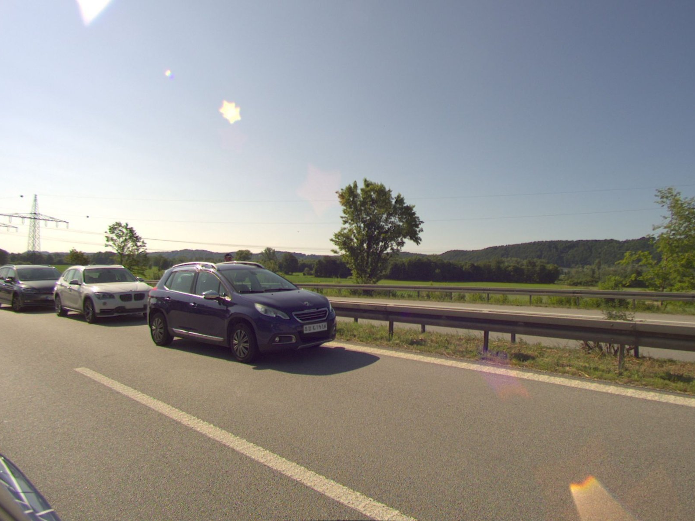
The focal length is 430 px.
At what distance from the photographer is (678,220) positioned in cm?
1950

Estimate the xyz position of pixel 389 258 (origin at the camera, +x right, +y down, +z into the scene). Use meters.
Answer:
(3.08, -0.12, 31.74)

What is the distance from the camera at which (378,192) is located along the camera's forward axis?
31.2 m

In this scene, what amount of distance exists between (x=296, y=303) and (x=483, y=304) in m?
15.6

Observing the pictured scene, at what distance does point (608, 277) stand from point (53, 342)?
21.5m

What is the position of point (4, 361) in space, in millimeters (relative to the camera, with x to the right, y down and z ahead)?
(-5522, 1586, 7067)

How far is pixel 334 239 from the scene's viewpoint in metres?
31.6

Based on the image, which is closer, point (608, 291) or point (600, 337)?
point (600, 337)

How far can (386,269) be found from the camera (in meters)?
32.0

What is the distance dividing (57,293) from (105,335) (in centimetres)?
506

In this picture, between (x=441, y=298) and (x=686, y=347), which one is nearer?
(x=686, y=347)

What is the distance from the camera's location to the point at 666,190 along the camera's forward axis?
20.3 meters

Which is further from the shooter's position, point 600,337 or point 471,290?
point 471,290

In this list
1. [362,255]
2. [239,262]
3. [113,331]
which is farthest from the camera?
[362,255]

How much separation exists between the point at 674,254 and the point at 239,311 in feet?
70.0

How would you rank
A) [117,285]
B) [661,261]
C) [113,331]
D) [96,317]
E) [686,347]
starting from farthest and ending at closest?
[661,261]
[117,285]
[96,317]
[113,331]
[686,347]

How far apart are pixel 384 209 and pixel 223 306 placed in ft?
87.9

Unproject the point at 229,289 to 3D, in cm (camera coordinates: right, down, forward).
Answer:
(-189, 45, 698)

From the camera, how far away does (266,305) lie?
21.1 ft

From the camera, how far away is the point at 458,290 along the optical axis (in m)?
21.7

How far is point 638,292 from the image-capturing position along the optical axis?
16.5 metres

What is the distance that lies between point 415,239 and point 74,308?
2251 centimetres

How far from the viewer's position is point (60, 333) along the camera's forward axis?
1025 centimetres
